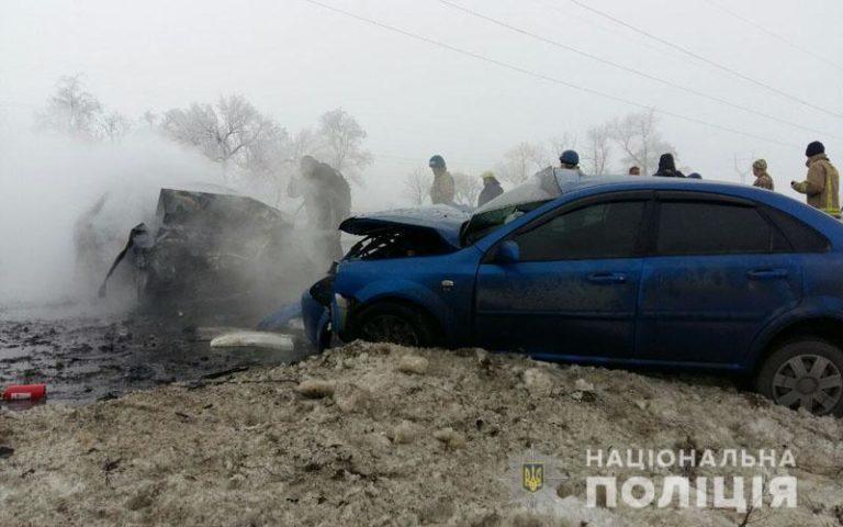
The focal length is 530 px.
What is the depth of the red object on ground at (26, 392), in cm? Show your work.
Edges: (0, 394), (46, 394)
True size ~ 34.1 cm
Size in the image = 46 - 0 = 46 px
Distance from the camera = focal length * true size / size in the image = 530 * 34.1 / 46 = 392.9 cm
